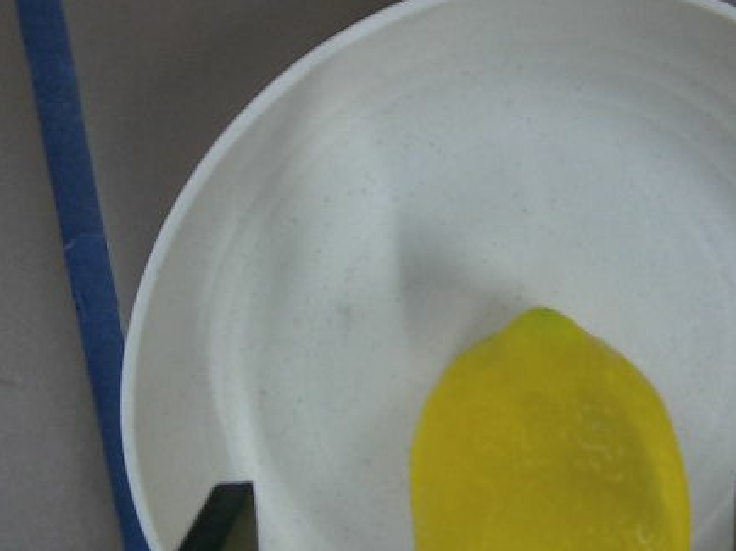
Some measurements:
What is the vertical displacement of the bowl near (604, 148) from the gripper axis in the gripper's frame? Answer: up by 6.9 cm
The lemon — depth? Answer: 15.1 cm
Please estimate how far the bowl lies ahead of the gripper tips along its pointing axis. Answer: 4.8 cm
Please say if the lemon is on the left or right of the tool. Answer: right
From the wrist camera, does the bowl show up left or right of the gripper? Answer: right
